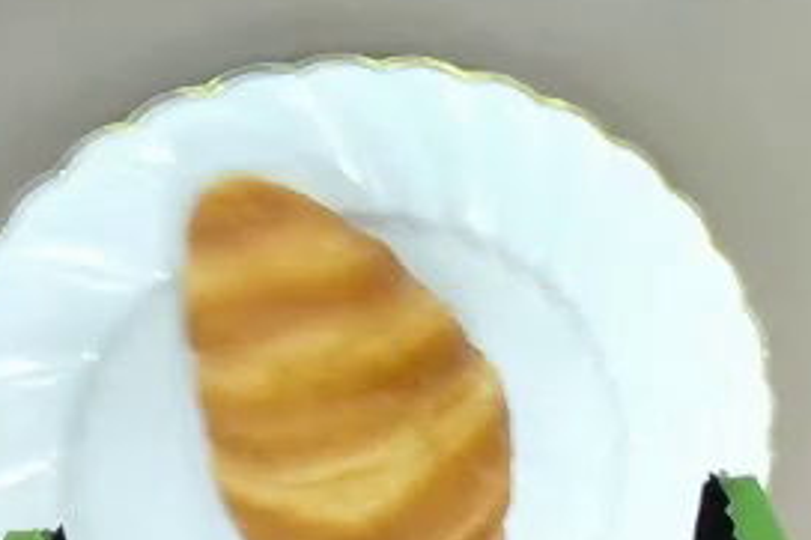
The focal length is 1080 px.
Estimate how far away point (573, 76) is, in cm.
25.8
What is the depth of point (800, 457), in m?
0.287
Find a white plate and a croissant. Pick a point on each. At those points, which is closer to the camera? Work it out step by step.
White plate: pixel (582, 275), depth ≈ 25.8 cm
Croissant: pixel (350, 404), depth ≈ 22.8 cm
Comparison: 22.8 < 25.8
Closer: croissant
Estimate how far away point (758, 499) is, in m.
0.120
